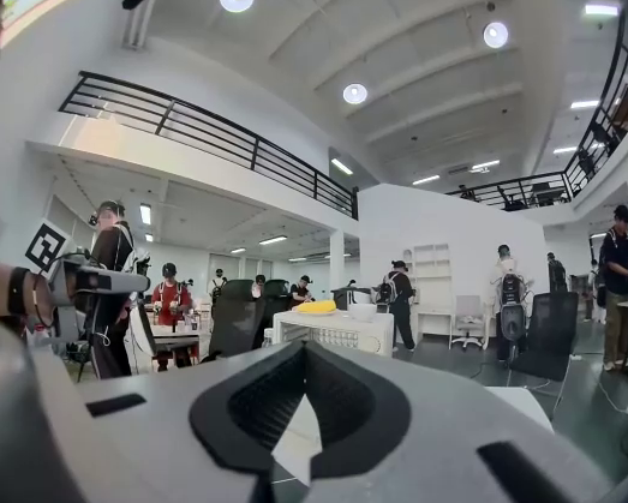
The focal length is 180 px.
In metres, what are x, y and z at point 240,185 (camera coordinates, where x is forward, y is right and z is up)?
(2.455, -1.079, 0.985)

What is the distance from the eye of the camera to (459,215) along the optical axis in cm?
301.1

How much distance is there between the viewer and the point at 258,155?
291.1 centimetres

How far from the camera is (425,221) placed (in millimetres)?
3454

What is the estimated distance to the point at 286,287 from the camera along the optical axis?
171.8 cm

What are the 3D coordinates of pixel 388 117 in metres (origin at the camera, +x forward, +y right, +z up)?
(4.069, 2.065, 3.651)

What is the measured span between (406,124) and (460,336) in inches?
206.22

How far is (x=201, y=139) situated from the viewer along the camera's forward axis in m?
2.174

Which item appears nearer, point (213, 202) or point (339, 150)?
point (213, 202)

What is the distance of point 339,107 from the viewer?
4.095 m

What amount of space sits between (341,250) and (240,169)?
2.625 metres

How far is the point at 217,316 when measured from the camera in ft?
4.458

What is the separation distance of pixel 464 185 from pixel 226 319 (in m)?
6.256

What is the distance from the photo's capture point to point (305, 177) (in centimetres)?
379.3

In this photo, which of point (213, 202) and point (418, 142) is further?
point (418, 142)

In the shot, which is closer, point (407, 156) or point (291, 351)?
point (291, 351)

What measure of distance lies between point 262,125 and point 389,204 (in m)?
3.317

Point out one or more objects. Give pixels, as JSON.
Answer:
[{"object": "oven", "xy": [334, 333]}]
